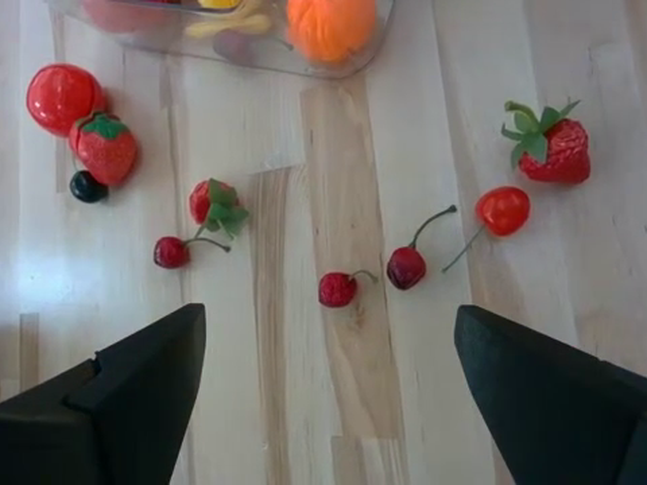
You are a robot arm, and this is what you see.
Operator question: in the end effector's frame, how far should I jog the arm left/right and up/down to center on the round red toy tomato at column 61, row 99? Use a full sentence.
The gripper should go 7 inches to the left and 2 inches up.

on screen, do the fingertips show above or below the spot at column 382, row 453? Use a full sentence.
In the picture, the fingertips are above the spot at column 382, row 453.

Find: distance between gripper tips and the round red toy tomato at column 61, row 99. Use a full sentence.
The round red toy tomato at column 61, row 99 is 12 inches away.

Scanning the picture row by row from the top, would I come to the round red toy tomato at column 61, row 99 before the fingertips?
Yes.

